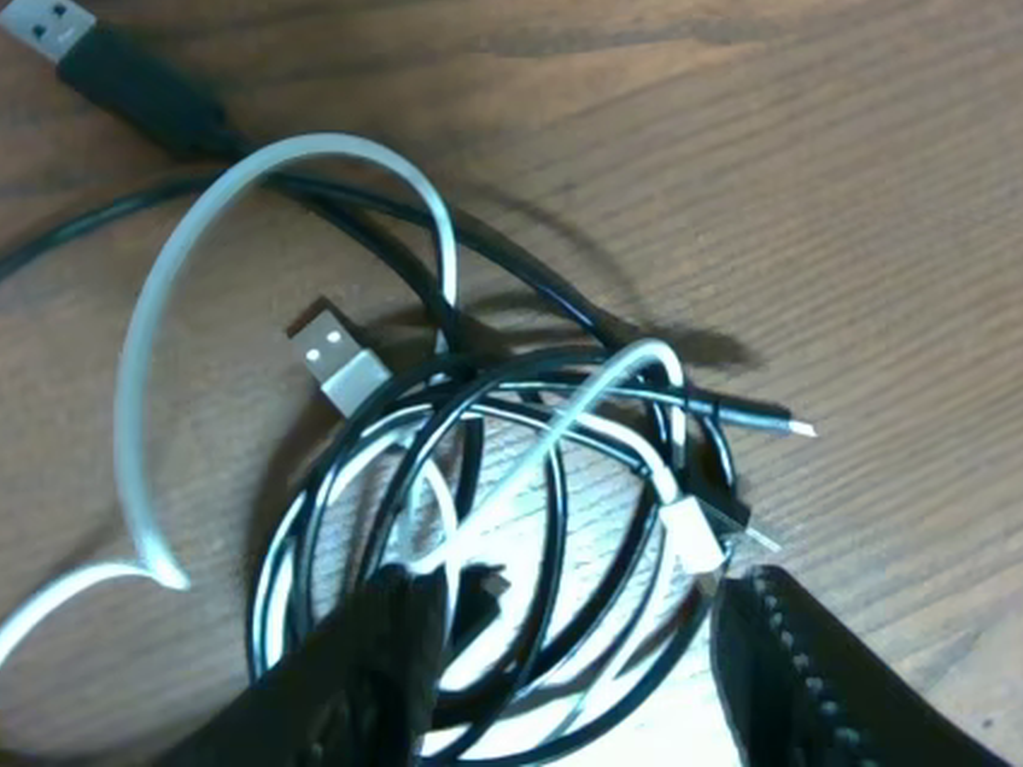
depth to the black USB plug @ x=112, y=71: 15 cm.
